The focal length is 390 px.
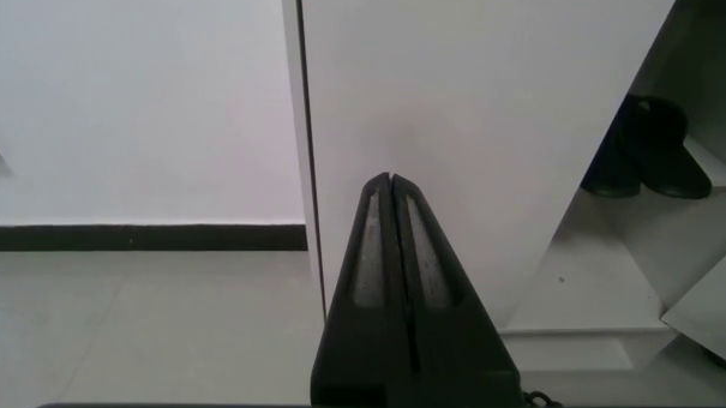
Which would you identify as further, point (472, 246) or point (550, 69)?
point (472, 246)

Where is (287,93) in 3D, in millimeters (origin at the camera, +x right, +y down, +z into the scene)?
(-118, -173, 610)

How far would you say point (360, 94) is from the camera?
29.9cm

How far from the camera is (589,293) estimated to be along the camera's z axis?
0.621 m

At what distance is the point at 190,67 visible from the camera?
1.903 ft

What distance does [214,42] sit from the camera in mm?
557

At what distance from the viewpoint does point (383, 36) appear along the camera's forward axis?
27.1cm

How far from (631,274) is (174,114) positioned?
791 mm

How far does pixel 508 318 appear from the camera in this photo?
1.781ft

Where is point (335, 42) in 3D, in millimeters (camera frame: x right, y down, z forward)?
(-19, -112, 271)

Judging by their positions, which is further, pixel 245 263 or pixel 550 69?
pixel 245 263

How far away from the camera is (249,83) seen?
23.57 inches

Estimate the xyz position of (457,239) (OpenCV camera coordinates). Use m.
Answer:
(0.100, 0.037, 0.419)

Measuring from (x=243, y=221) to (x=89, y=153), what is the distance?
0.290 m

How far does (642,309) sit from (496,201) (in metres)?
0.405

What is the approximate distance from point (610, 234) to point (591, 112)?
0.478 m

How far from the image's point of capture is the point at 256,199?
0.756 m

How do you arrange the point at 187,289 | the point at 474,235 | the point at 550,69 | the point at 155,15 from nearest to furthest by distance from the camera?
1. the point at 550,69
2. the point at 474,235
3. the point at 155,15
4. the point at 187,289

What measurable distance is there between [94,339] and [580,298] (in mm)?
837

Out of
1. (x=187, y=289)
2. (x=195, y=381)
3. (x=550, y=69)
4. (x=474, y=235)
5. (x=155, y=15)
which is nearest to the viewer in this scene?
(x=550, y=69)

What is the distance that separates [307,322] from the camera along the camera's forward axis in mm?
732

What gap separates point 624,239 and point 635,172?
0.277 metres

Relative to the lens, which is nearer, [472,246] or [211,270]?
[472,246]
